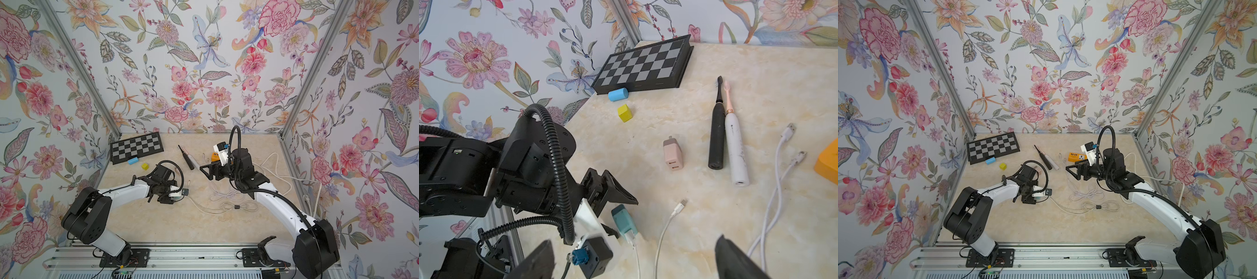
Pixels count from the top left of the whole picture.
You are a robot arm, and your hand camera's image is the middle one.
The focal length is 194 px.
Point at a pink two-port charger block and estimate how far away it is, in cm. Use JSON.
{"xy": [674, 157], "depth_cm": 35.7}
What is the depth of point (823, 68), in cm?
35.4
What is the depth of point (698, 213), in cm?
32.4
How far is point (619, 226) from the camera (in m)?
0.331
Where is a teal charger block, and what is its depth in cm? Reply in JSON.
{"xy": [623, 221], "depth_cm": 33.3}
